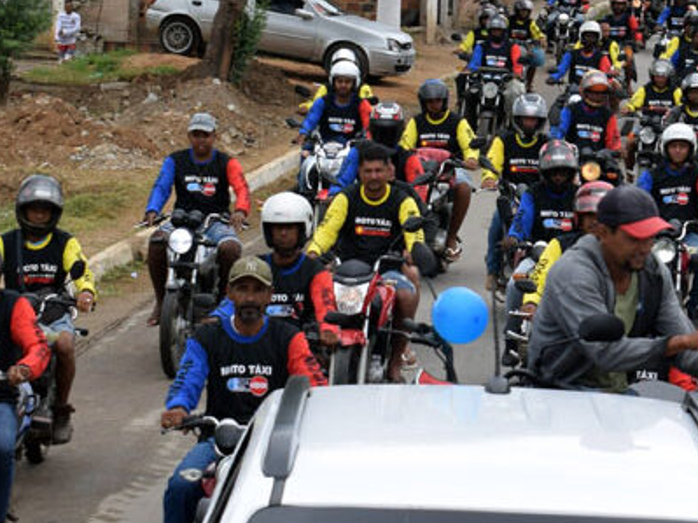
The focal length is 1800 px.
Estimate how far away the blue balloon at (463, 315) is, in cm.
770.7
